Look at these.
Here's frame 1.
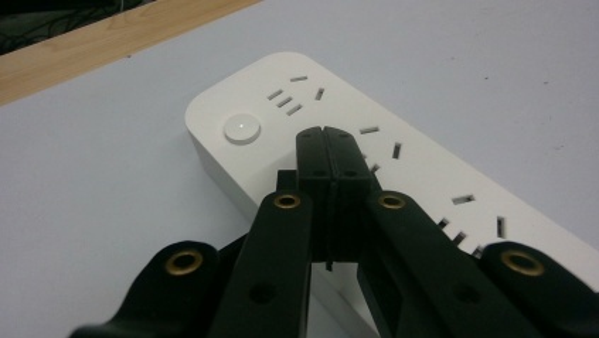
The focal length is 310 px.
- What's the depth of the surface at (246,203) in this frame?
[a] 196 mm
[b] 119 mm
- [b] 119 mm
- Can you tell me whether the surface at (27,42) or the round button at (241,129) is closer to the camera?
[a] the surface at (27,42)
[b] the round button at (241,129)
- [b] the round button at (241,129)
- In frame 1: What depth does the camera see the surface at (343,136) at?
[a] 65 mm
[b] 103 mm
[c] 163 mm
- [b] 103 mm
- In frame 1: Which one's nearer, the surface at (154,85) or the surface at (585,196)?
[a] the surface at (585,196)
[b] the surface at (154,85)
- [a] the surface at (585,196)
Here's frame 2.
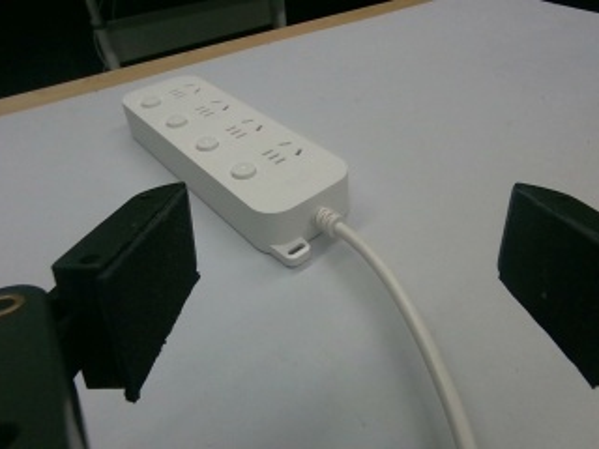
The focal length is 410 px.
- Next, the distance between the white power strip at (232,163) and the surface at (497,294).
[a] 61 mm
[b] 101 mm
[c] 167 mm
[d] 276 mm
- [c] 167 mm
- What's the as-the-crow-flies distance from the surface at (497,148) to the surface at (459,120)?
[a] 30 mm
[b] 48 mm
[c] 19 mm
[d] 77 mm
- [b] 48 mm
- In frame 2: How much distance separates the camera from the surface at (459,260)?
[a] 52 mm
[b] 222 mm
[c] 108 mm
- [b] 222 mm
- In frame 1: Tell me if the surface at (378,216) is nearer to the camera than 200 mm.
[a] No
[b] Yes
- [b] Yes
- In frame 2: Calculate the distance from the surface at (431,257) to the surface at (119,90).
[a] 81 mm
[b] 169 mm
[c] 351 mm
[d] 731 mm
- [c] 351 mm
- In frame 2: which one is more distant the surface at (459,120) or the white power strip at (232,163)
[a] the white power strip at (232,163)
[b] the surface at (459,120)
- [b] the surface at (459,120)
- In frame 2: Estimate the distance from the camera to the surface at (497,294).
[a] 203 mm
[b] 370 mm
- [a] 203 mm
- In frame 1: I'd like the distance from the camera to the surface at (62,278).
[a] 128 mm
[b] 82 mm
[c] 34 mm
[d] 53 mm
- [a] 128 mm
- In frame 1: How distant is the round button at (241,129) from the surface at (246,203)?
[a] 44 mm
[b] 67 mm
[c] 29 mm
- [c] 29 mm
